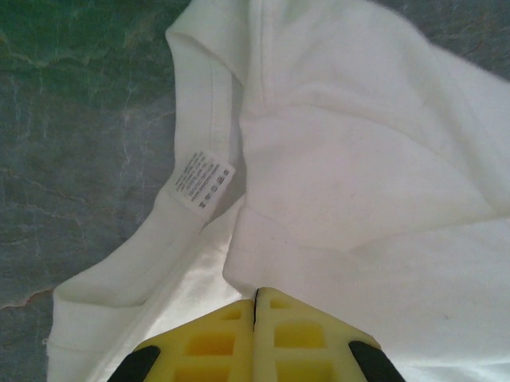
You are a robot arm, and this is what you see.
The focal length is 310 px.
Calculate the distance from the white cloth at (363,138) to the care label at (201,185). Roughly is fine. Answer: 4 in
